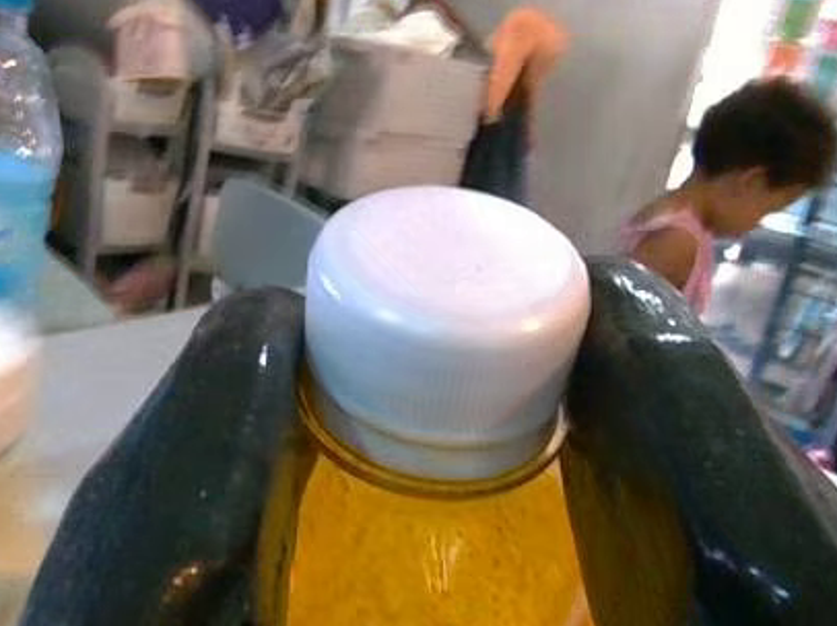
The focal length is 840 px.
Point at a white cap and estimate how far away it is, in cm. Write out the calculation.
Position in the image: (446, 293)
Edge pixels: (308, 292), (568, 372)
Apparent span = sqrt((568 - 308)^2 + (372 - 292)^2) = 272 px
True span ≈ 2.6 cm
Distance = focal length * true span / apparent span = 840 * 2.6 / 272 = 8.0 cm
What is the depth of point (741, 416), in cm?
6.5
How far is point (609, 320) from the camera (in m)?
0.080
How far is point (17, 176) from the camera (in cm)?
26.4
